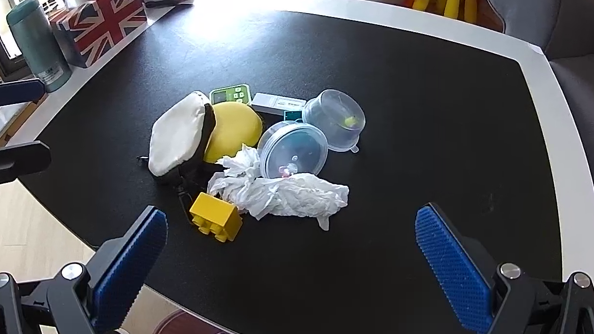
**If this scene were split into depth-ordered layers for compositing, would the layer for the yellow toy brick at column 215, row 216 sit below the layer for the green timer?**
No.

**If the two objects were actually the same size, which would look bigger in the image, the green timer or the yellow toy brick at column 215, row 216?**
The yellow toy brick.

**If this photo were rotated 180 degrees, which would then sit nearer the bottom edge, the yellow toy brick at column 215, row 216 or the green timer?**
The green timer.

